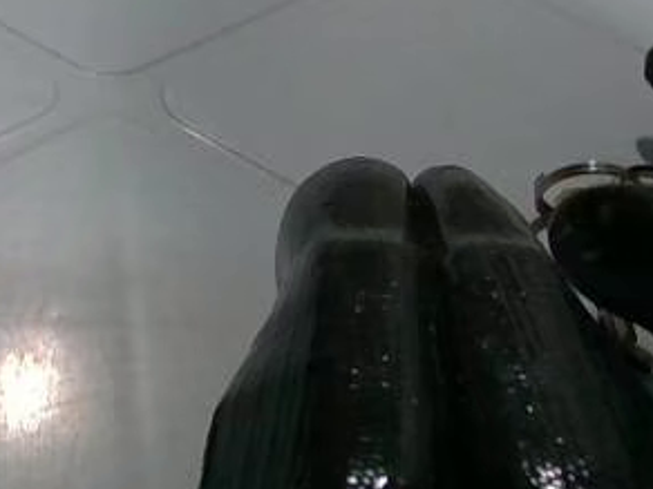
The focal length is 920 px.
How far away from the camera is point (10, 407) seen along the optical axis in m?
0.10

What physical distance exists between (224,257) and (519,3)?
12.5 cm

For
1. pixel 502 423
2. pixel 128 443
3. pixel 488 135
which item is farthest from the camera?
pixel 488 135

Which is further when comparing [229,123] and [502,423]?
[229,123]

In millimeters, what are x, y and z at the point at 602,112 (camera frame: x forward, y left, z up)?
(188, -58, 28)

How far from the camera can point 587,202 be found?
122mm

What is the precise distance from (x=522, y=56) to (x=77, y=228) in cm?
11.3

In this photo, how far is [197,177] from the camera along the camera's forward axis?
0.14 m

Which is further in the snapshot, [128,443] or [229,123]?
[229,123]

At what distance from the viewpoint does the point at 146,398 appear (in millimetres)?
108

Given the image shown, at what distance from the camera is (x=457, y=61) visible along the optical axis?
187mm

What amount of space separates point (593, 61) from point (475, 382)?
0.16m

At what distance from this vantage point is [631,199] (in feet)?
0.38

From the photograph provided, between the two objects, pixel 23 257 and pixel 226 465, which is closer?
pixel 226 465

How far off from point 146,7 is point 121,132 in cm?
3.9

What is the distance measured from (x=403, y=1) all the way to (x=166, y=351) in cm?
11.7

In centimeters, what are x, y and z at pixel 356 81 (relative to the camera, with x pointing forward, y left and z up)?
(17.1, -0.6, 3.1)

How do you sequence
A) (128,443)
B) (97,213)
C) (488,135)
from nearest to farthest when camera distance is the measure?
(128,443)
(97,213)
(488,135)

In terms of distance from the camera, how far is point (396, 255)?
7.4cm

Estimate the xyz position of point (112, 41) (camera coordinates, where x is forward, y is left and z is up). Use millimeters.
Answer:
(158, 38, 36)

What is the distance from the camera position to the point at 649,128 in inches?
7.41

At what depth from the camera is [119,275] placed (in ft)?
0.39
